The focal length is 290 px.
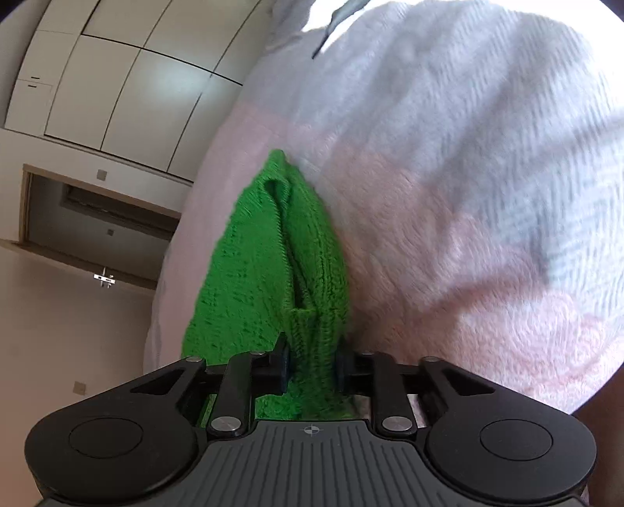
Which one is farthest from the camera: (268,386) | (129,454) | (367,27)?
(367,27)

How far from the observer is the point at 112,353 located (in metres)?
1.86

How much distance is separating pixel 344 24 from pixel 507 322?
49.9cm

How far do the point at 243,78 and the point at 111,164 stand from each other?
4.079 ft

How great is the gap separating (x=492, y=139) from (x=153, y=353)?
1.42m

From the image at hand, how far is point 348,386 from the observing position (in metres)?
0.10

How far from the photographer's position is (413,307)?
16.8cm

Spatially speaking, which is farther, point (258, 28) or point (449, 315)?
point (258, 28)

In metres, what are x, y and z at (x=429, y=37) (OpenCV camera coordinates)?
(0.104, -0.208, 0.180)

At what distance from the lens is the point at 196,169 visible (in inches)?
82.17

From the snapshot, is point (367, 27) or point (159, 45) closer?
point (367, 27)

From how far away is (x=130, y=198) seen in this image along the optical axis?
6.648ft

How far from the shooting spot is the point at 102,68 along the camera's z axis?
1348 mm

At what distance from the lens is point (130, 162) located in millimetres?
1882

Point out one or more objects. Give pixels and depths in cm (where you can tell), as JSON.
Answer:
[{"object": "doorway", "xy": [90, 218], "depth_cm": 252.9}, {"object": "white-grey woven stretch", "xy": [468, 98]}]

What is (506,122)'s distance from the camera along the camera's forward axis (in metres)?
0.13

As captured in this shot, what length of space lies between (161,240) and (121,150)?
4.237 feet

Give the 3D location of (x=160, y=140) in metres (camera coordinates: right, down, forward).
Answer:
(-1.166, -1.004, 1.864)
